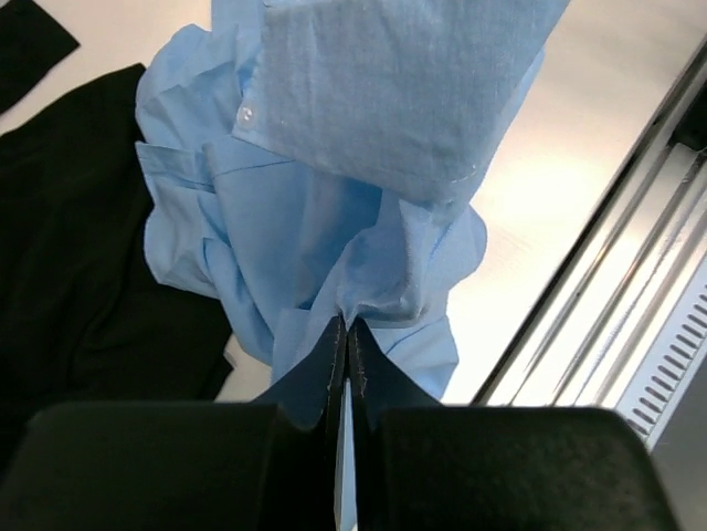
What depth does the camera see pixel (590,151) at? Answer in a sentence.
From the viewpoint of this photo, pixel (590,151) is 421 millimeters away.
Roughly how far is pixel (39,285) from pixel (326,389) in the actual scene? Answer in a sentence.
Going straight from pixel (39,285) to pixel (326,389) covers 395 millimeters.
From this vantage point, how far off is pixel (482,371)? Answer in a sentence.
As far as I can tell, pixel (482,371) is 378 millimeters from the camera.
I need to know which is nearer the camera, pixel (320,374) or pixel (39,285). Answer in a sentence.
In the depth comparison of pixel (320,374) and pixel (39,285), the closer one is pixel (320,374).
